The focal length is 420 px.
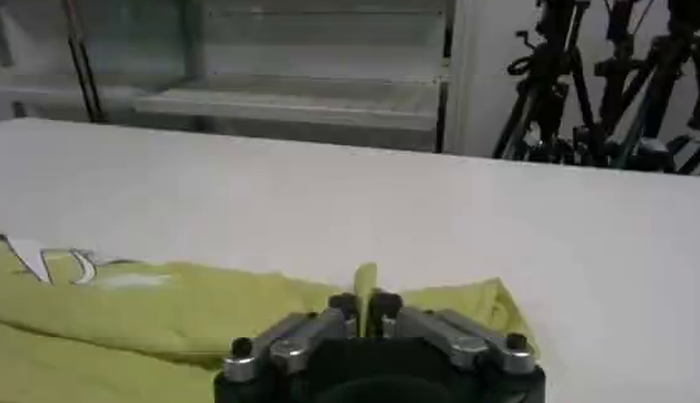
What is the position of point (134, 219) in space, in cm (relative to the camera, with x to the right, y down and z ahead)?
(-21.8, 1.8, 42.4)

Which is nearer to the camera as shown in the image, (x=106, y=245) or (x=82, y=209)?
(x=106, y=245)

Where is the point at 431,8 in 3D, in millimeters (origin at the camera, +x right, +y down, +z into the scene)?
(243, -570, 1246)

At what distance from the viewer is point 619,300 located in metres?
0.30

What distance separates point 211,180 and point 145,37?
103.8 cm

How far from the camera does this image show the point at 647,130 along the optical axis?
1.04 meters

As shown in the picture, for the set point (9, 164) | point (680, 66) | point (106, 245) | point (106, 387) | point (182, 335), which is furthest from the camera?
point (680, 66)

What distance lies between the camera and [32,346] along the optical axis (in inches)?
10.33

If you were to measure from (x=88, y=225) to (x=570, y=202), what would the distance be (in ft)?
1.63

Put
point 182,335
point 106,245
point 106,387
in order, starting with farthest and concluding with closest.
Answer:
point 106,245 > point 182,335 > point 106,387

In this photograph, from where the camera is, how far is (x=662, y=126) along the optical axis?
1097mm

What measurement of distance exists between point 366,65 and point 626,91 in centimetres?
74.1

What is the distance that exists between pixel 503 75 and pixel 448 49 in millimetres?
597

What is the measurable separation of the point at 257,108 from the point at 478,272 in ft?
3.06

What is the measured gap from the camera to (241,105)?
1.16m

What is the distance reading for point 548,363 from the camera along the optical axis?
245 mm

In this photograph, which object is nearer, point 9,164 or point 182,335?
point 182,335

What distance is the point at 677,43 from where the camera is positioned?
3.073ft

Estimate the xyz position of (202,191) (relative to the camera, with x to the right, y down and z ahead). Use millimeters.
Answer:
(-170, -11, 484)

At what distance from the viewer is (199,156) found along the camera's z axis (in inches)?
23.42

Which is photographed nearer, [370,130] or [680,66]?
[680,66]

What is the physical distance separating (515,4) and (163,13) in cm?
111.6

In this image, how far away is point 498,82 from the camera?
4.440 feet
